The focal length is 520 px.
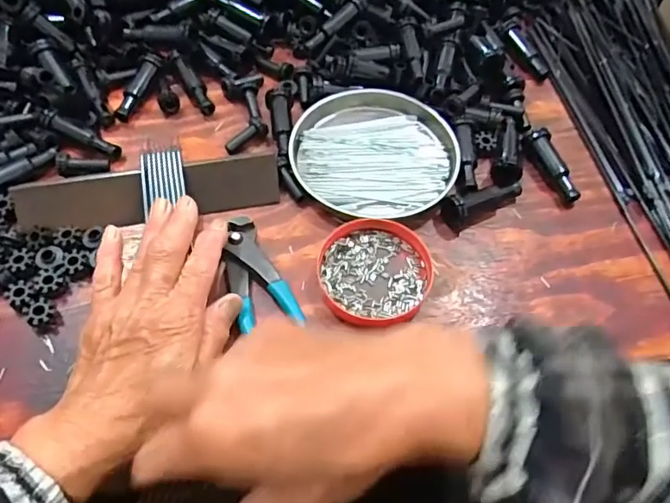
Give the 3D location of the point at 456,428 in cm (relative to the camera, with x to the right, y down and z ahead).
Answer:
(4.5, 6.6, 19.3)

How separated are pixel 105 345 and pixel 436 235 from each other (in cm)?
24.4

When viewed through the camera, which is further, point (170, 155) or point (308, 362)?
point (170, 155)

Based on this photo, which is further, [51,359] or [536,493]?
[51,359]

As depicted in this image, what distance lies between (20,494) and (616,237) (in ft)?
1.381

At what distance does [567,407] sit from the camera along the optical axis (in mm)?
182

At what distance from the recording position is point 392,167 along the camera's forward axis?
0.430 meters

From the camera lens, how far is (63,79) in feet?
1.454

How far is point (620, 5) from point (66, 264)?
563 mm

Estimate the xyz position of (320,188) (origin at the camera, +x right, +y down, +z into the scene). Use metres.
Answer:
(-0.012, -0.050, 0.415)

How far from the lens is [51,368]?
338mm

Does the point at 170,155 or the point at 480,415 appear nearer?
the point at 480,415

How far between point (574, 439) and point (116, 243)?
29.4cm

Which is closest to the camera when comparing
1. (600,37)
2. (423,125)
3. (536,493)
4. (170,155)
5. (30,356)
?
(536,493)

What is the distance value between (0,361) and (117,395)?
0.368 ft

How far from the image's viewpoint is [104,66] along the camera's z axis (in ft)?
1.551

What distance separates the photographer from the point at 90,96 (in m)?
0.441

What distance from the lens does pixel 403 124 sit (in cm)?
45.7

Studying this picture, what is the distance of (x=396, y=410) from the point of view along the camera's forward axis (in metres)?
0.194

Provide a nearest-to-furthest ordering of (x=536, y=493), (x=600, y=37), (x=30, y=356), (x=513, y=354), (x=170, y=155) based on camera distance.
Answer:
(x=536, y=493)
(x=513, y=354)
(x=30, y=356)
(x=170, y=155)
(x=600, y=37)

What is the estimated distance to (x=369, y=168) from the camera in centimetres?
42.8

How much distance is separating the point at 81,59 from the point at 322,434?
422 millimetres

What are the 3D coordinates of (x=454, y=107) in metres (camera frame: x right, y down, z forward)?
(0.101, -0.121, 0.439)
